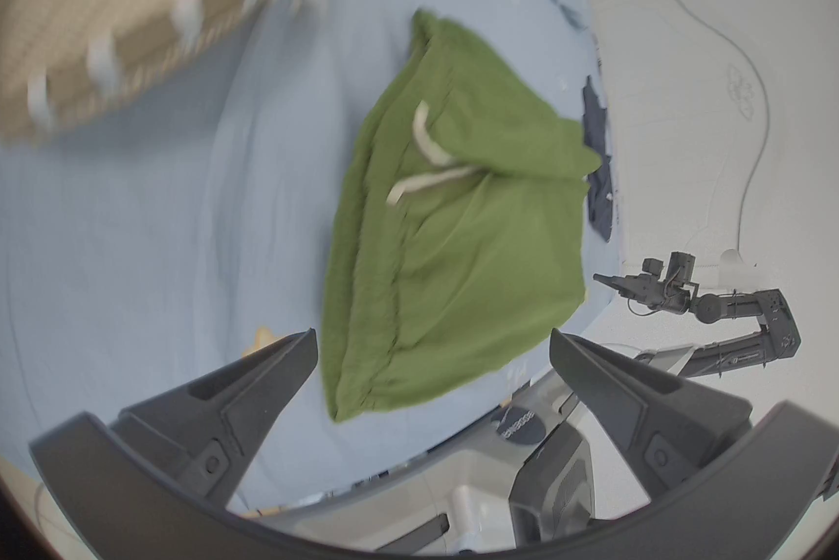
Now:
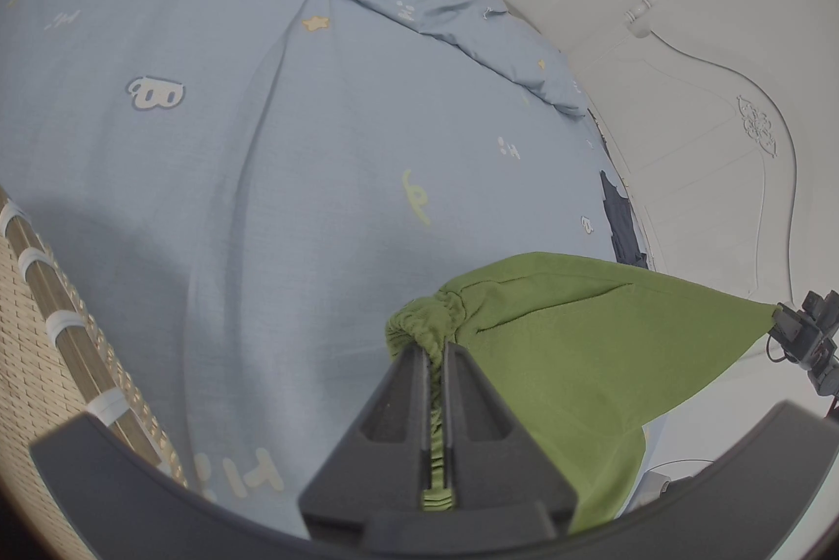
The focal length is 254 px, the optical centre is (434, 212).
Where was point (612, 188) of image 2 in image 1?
[594, 95]
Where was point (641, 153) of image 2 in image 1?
[630, 84]
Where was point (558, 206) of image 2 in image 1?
[541, 50]
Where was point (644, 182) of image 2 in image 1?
[626, 108]
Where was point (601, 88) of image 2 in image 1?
[611, 23]
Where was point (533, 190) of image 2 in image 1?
[523, 24]
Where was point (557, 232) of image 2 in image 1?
[536, 60]
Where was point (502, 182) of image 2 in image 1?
[500, 2]
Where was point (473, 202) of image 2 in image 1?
out of view
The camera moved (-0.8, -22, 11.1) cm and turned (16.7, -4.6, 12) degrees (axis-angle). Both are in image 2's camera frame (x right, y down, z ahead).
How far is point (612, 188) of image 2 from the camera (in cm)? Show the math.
Same point in image 1: (594, 95)
Lens distortion: too large to triangulate
Depth ≈ 66.0 cm
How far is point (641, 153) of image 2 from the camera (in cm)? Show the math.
Same point in image 1: (630, 84)
Lens distortion: too large to triangulate
Depth ≈ 78.2 cm
